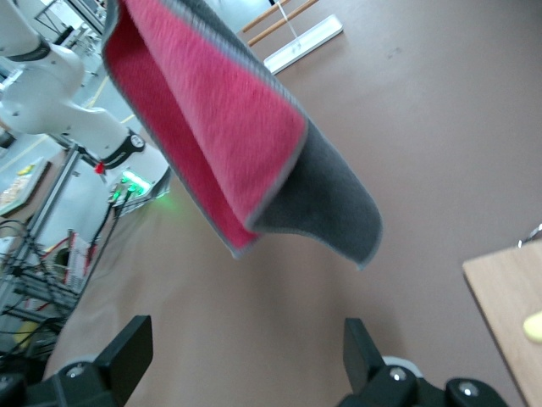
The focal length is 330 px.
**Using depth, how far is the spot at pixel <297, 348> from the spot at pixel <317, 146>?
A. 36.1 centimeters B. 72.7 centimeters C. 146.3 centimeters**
A

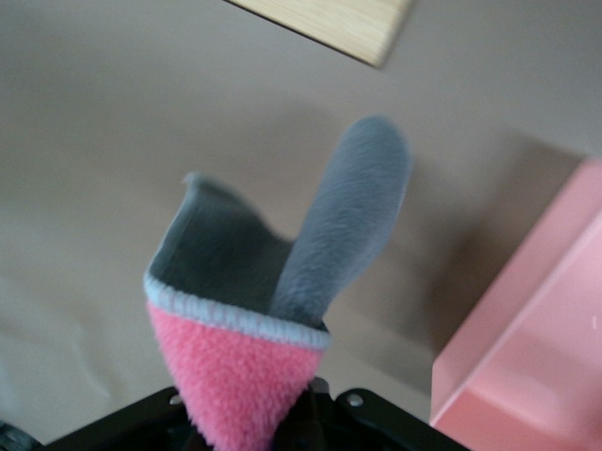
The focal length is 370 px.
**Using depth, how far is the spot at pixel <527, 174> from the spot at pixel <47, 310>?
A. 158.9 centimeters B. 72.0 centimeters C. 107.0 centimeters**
B

